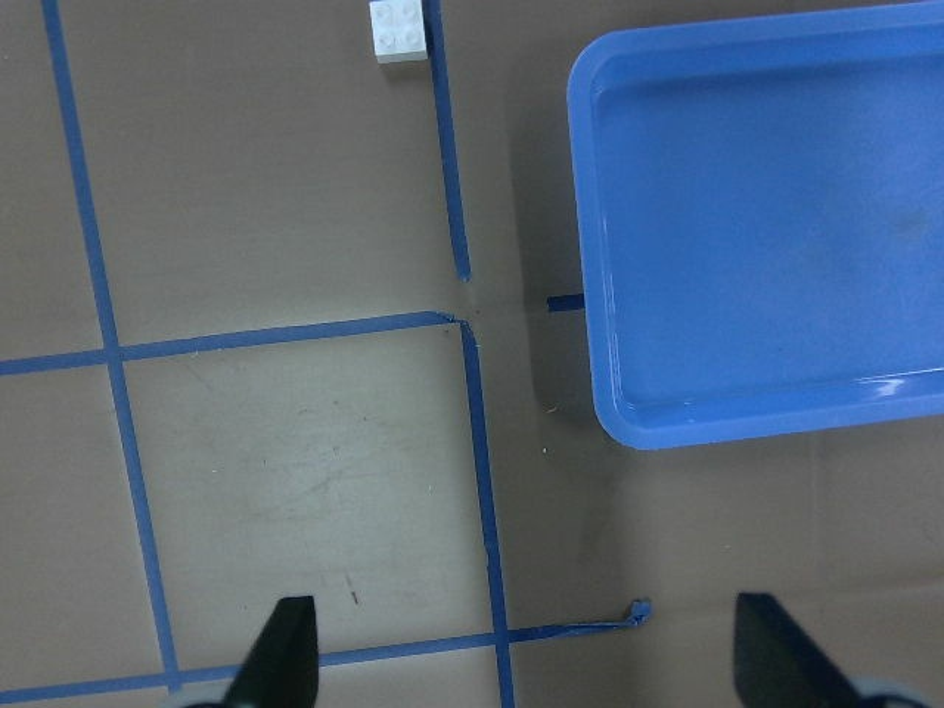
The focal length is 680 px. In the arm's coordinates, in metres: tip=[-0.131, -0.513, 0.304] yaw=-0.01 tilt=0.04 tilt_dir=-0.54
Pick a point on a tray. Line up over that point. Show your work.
Tray: pixel (758, 158)
Spot straight below the gripper: (477, 384)
Offset right in the picture ≈ 0.190 m
Offset up in the picture ≈ 0.148 m
Picture right, in the arm's axes = (cos(yaw), sin(yaw)) = (cos(-0.01), sin(-0.01)) = (1.000, -0.010)
Picture up, in the arm's axes = (-sin(yaw), cos(yaw)) = (0.010, 1.000)
Move = offset right × picture right + offset up × picture up = 0.190 × (1.000, -0.010) + 0.148 × (0.010, 1.000) = (0.191, 0.146) m
New position = tip + move = (-0.131, -0.513) + (0.191, 0.146) = (0.060, -0.367) m
Length of the move = √(0.191² + 0.146²) = 0.240 m
Lined up already (within 0.02 m)? 0.240 ≥ 0.02, so no
